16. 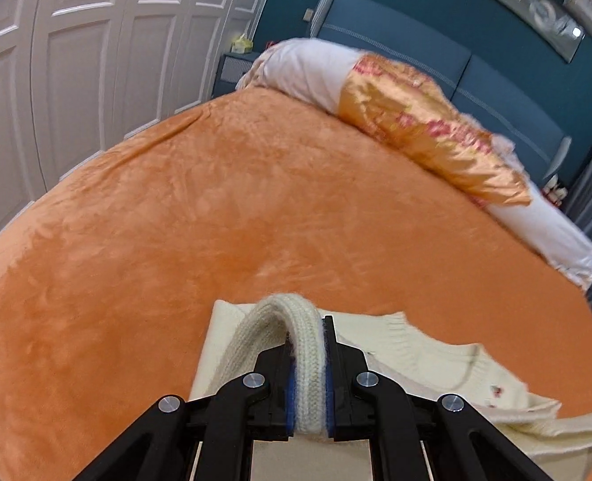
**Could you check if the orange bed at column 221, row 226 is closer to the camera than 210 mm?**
no

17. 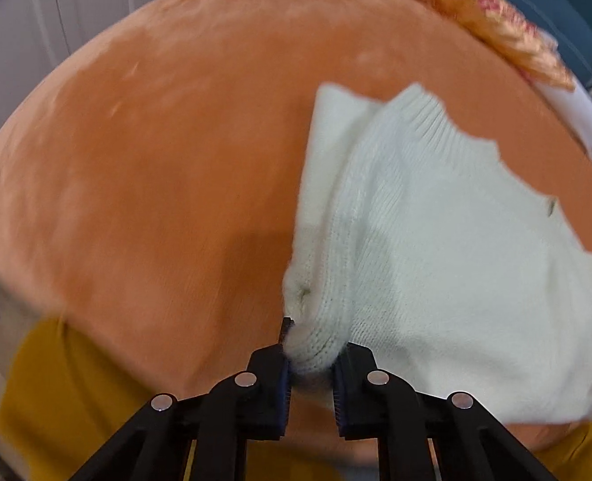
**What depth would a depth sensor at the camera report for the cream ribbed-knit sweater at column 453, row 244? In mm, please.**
185 mm

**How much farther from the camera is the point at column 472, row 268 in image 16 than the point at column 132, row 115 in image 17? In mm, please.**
308 mm

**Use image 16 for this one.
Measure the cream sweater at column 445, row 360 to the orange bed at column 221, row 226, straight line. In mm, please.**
338 mm

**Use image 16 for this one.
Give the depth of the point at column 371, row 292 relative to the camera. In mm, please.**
353 mm

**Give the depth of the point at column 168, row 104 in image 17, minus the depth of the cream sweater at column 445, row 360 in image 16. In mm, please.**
-102 mm

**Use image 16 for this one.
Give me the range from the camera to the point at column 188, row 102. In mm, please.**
1425 mm

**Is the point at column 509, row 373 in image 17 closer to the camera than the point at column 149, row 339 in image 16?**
yes

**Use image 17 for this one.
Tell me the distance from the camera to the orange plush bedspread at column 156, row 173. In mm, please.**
162 mm

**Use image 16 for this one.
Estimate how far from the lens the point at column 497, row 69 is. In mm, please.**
1136 mm

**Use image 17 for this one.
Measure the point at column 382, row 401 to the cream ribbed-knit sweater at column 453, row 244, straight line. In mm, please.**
161 mm

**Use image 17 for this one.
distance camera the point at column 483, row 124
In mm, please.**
298 mm

